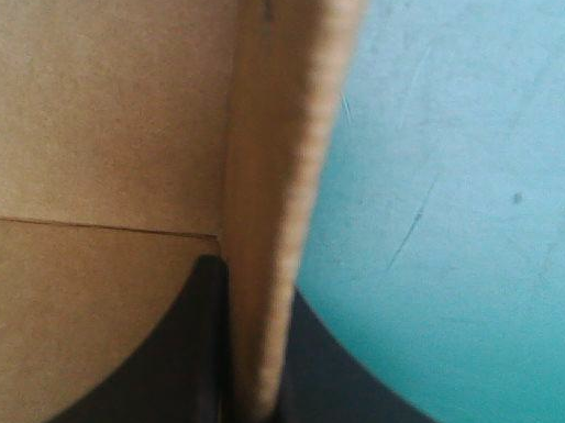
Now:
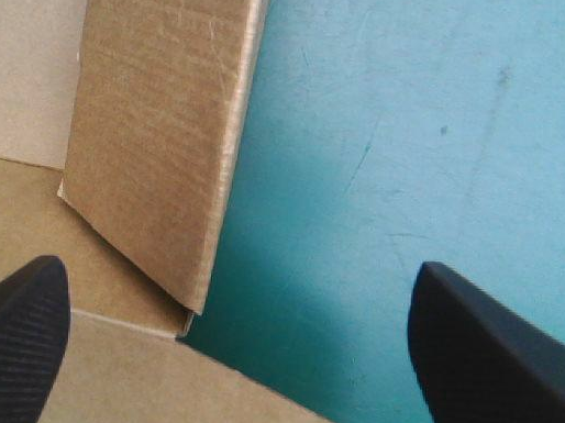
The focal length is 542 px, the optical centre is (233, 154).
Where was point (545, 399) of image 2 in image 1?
on the gripper
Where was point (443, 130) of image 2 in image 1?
[517, 197]
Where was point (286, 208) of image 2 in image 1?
[316, 282]
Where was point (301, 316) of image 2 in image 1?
hidden
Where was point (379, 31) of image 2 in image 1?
[442, 72]
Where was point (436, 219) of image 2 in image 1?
[500, 302]
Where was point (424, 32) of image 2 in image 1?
[501, 75]
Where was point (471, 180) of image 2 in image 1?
[546, 259]
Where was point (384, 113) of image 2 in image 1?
[442, 175]
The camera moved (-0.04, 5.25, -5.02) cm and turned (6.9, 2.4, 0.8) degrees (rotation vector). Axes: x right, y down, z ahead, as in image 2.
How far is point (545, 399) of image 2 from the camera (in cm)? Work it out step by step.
In image 1: it moves with the camera, so can't triangulate
Estimated depth ≈ 7.3 cm
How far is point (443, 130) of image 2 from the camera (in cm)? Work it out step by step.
In image 1: (517, 197)
Lens distortion: small
With the camera's turn undone = (517, 197) rotated by (-6.9, -2.4, -0.8) degrees = (494, 258)
Disparity in y = 258 - 130 = 128 px
Pixels from centre = 258 - 154 = 104 px
Depth = (focal length × move down - pixels from centre × move ahead) / disparity = (542 × 5.25 - 104 × (-5.02)) / 128 = (2845.5 - (-522.08)) / 128 = 3367.58 / 128 = 26.3 cm
